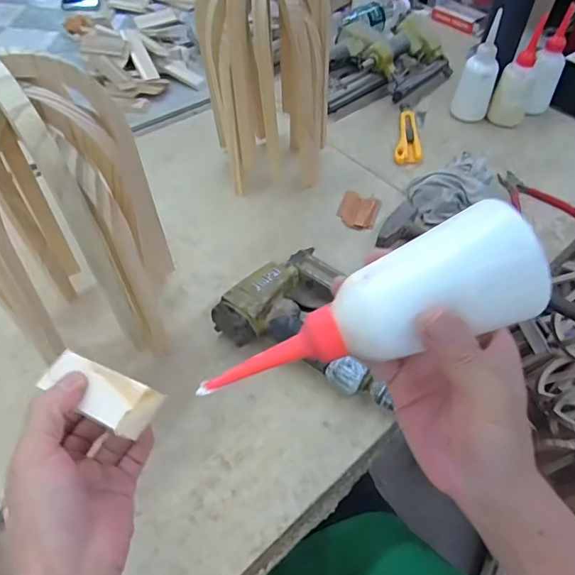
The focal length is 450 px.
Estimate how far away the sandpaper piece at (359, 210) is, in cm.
64.7
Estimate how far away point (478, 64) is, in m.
0.727
